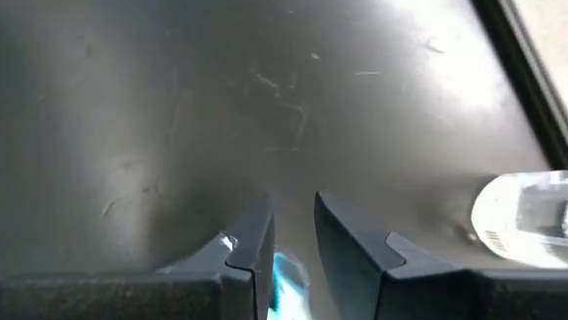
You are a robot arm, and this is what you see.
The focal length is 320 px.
Say the depth of pixel column 323, row 142. I need it in mm.
291 mm.

Give the depth of pixel column 374, row 305 relative to the camera. I need it in mm.
65 mm.

Any idea how far pixel column 374, row 305 is from pixel column 371, row 16? I need it in mm.
314 mm.

